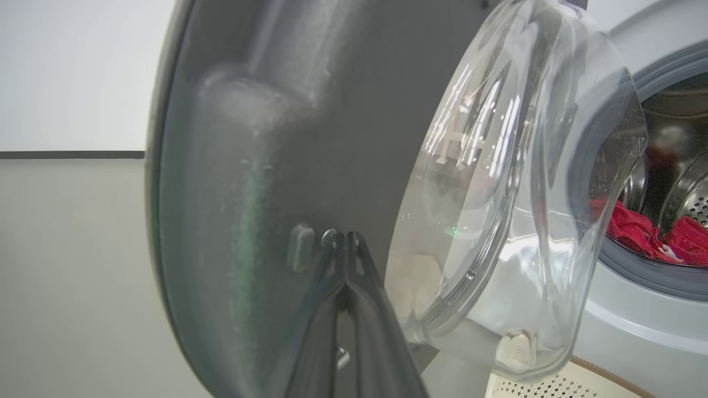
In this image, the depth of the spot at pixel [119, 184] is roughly 81.4 cm.
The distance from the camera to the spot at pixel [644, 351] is 37.6 cm.
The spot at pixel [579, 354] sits 43.7 cm from the camera.
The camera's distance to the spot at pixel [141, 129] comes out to 86.6 cm.
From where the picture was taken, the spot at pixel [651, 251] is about 39.1 cm away.
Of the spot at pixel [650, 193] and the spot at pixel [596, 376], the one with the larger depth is the spot at pixel [650, 193].
